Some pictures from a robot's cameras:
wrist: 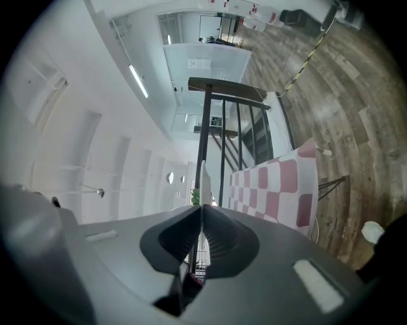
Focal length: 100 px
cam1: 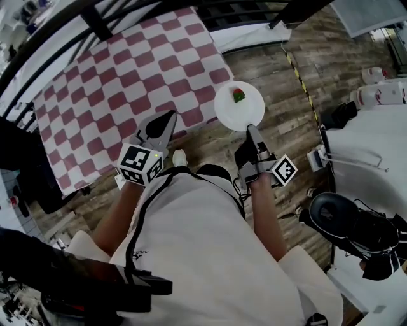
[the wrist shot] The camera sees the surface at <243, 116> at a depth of 8.5 feet.
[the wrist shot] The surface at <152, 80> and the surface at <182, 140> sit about 8.5 feet from each other.
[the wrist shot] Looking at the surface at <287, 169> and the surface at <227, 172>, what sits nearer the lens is the surface at <287, 169>.
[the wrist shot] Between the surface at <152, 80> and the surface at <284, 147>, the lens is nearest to the surface at <284, 147>.
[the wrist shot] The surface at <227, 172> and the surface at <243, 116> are 5.7 feet apart.
